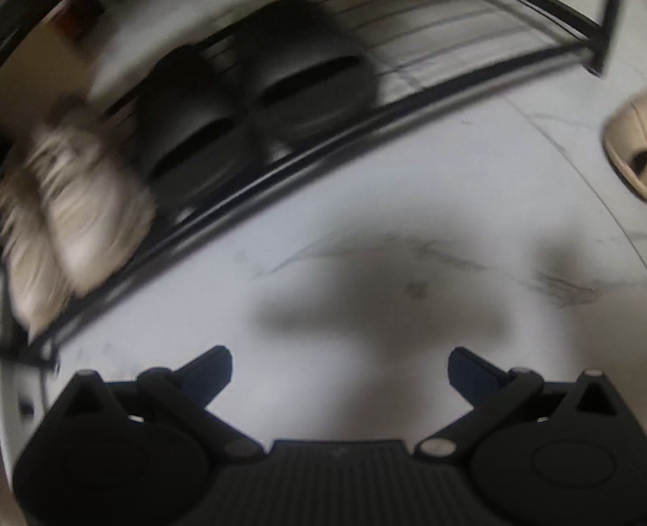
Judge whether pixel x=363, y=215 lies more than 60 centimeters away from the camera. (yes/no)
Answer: No.
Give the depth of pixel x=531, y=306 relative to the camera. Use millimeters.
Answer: 195 millimeters.
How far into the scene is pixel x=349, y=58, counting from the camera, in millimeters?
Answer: 233 millimeters.
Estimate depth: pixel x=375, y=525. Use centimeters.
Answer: 4 centimeters.
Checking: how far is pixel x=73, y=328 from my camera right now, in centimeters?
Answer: 31 centimeters.
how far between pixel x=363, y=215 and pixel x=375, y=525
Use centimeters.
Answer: 23 centimeters.
